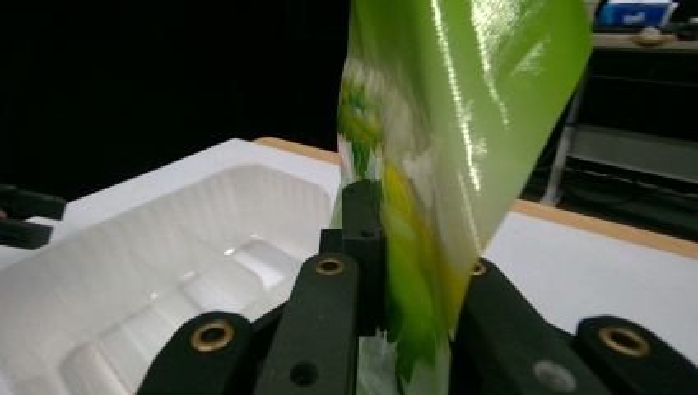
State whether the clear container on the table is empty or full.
Empty.
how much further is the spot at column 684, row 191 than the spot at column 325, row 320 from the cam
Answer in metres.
about 1.535 m
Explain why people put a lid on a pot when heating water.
A lid traps heat and steam, so the water boils faster.
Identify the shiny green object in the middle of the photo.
It is a glossy plastic packet or bag held between the gripper's fingers.
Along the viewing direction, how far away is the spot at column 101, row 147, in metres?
about 1.013 m
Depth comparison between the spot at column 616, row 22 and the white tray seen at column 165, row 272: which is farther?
the spot at column 616, row 22
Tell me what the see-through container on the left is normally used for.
It is normally used for holding or sorting items such as food.
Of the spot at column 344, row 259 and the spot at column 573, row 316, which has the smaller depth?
the spot at column 344, row 259
